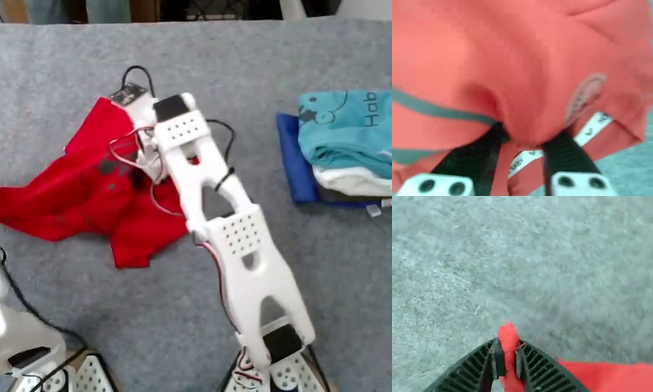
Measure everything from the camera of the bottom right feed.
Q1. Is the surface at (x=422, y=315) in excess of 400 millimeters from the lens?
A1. nope

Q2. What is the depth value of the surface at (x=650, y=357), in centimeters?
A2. 17 centimeters

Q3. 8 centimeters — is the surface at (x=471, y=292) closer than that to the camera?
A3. nope

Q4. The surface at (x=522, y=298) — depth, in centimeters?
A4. 17 centimeters

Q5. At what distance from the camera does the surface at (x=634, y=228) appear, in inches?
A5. 7 inches

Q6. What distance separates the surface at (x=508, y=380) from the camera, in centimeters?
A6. 13 centimeters

